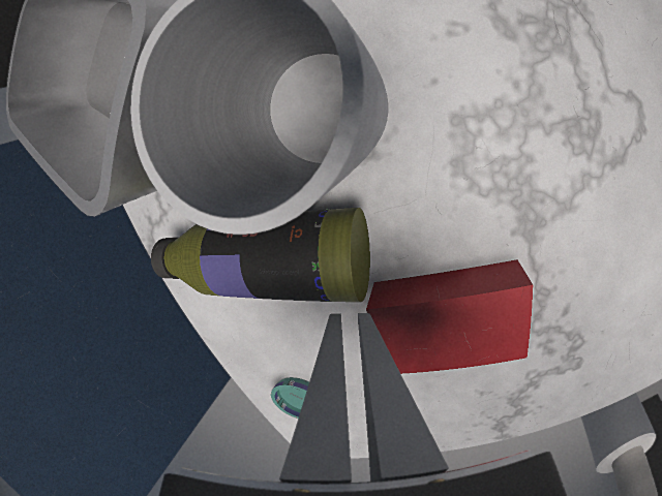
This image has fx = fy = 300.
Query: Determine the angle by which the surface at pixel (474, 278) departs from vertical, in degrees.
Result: approx. 0 degrees
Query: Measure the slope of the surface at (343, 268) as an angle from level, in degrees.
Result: approx. 11 degrees
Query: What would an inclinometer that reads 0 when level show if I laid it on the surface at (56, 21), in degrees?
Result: approx. 90 degrees
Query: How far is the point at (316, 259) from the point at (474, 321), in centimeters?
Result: approx. 9.1 cm
